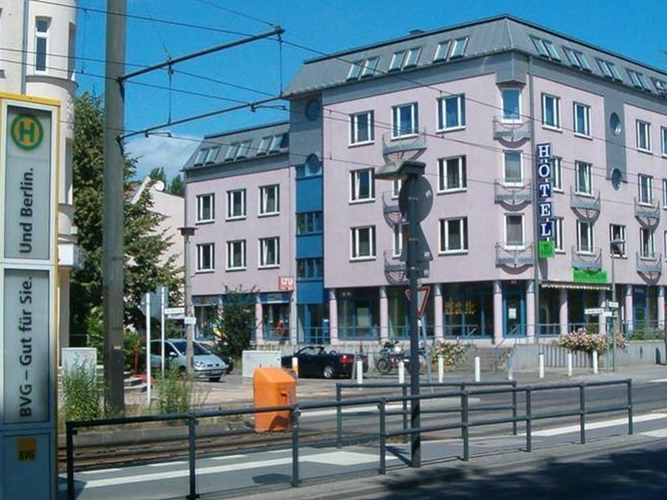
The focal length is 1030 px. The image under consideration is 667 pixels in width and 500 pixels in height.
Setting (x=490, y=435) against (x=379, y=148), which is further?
(x=379, y=148)

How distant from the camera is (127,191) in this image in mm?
46147

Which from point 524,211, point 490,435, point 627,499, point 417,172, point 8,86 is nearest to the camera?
point 627,499

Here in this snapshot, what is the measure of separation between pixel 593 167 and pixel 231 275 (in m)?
22.5

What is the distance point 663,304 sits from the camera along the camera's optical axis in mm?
55449

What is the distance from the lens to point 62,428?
15.7 metres

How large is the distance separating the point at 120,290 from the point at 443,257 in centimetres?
3368

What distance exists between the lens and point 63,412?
54.8 feet

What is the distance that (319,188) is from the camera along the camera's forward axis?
5496 centimetres

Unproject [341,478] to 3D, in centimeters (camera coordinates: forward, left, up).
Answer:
(1231, -9, -272)

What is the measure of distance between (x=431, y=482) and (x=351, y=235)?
40.6 m

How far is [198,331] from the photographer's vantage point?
62.3m

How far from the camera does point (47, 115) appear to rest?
33.7 ft

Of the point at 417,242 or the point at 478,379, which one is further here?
the point at 478,379

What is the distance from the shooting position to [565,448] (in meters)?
15.2

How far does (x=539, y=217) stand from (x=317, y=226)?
1361 cm

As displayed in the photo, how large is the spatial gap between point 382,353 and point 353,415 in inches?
1152

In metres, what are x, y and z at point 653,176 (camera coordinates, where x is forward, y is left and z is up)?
(55.30, -17.40, 3.98)

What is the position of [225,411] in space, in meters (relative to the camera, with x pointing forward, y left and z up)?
(11.26, 1.16, -1.75)

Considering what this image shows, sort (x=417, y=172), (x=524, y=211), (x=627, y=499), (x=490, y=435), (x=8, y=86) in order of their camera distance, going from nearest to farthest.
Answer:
(x=627, y=499) → (x=417, y=172) → (x=490, y=435) → (x=8, y=86) → (x=524, y=211)

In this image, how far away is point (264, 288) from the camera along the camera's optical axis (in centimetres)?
5875

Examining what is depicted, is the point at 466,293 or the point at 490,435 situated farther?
the point at 466,293

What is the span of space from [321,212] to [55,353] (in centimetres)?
4518
